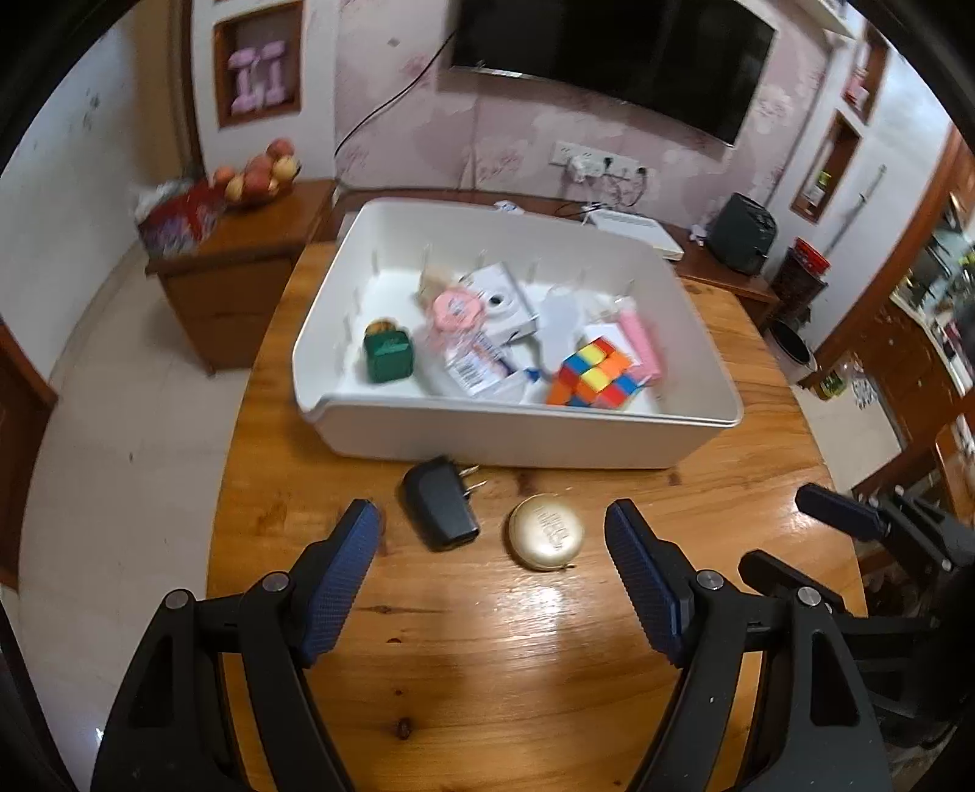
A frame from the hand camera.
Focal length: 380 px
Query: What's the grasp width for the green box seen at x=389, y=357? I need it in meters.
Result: 0.037 m
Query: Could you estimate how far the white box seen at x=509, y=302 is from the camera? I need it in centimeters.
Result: 32.5 cm
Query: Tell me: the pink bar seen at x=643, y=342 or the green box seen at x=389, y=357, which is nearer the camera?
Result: the green box
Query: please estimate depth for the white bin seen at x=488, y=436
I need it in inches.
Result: 8.9 in
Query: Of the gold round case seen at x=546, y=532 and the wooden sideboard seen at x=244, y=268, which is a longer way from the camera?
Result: the wooden sideboard
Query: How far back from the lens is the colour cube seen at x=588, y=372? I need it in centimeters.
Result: 26.6 cm
